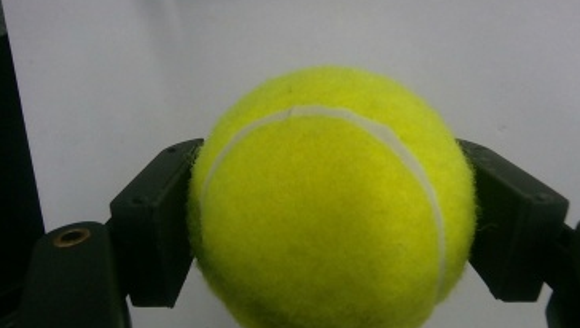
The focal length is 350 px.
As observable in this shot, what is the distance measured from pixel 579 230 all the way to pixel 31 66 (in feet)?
0.88

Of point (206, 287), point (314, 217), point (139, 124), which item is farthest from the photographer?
point (139, 124)

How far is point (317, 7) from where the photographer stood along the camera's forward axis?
0.677 feet

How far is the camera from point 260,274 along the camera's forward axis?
68mm

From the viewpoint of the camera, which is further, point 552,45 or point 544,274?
point 552,45

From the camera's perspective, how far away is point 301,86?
76 mm

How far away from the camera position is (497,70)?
0.19 metres

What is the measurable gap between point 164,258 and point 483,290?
0.511ft

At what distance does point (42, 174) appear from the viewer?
195mm

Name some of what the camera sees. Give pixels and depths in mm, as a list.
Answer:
- ball (330,209): 64 mm

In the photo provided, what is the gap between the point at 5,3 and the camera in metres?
0.23

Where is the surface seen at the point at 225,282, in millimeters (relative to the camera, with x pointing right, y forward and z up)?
(-14, 73, -25)

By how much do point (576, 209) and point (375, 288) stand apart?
0.541ft

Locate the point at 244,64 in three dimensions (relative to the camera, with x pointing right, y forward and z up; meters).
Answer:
(-0.026, 0.201, 0.057)

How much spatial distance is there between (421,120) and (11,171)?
0.36 meters

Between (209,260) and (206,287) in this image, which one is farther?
(206,287)

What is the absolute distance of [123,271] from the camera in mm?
74

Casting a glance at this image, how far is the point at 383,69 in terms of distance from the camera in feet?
0.64
